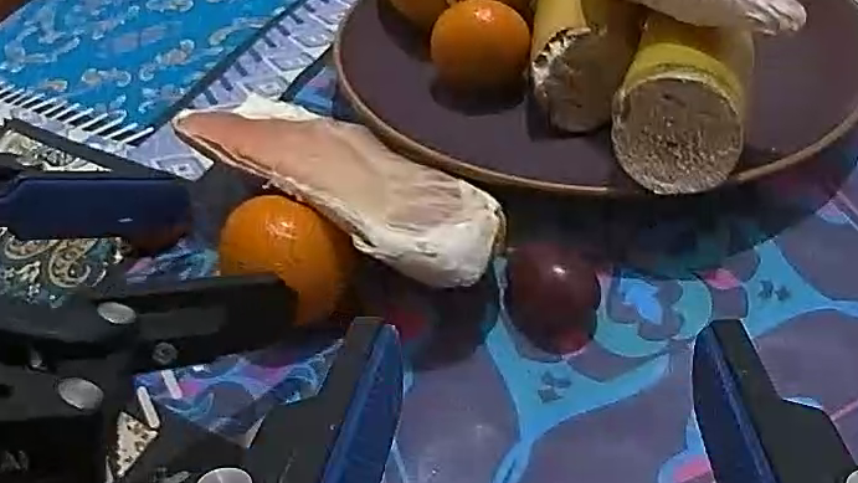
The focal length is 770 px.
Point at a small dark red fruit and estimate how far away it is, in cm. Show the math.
Pixel: (553, 282)
Opposite edges: (553, 242), (553, 350)
Apparent size = 350 - 242 = 108 px
Physical size ≈ 2.8 cm
Depth = focal length · physical size / apparent size = 770 · 2.8 / 108 = 20.0 cm
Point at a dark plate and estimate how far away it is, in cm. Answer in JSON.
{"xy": [815, 80], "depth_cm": 24.9}
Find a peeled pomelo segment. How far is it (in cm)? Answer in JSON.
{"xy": [429, 225], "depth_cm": 18.0}
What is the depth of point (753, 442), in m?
0.087
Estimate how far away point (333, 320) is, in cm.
19.6
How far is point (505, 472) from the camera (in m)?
0.162
